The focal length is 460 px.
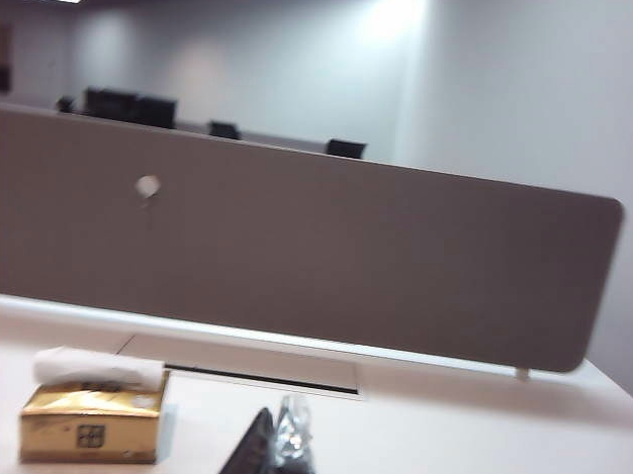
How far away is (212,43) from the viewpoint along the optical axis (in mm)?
3481

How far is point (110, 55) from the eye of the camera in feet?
11.544

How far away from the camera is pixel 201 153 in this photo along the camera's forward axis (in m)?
0.736

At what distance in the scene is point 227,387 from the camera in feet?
2.177

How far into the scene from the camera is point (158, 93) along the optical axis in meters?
3.574

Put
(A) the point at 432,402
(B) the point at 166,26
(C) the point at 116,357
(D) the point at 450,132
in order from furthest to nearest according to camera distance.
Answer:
(B) the point at 166,26 > (D) the point at 450,132 > (A) the point at 432,402 > (C) the point at 116,357

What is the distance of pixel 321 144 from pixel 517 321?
2967 mm

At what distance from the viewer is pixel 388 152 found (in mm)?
3606

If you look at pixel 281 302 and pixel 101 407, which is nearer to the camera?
pixel 101 407

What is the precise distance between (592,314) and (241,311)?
61.0cm

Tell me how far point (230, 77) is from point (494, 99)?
2.255m

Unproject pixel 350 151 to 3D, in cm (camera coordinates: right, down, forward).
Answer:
(23.6, -59.8, 319.3)

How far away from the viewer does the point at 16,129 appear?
0.728 metres

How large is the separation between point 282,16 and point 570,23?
2.466m

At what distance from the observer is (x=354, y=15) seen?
3.411 metres

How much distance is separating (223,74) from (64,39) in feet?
4.025

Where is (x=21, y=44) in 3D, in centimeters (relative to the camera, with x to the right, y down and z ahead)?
(-224.2, -146.2, 351.5)

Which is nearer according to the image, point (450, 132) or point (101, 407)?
point (101, 407)

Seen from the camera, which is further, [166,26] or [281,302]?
[166,26]

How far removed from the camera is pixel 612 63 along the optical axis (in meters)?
1.193

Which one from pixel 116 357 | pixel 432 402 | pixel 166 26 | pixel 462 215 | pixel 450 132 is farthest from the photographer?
pixel 166 26

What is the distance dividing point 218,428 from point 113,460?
12.6cm

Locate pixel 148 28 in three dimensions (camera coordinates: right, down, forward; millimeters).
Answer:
(-1261, -1561, 3474)
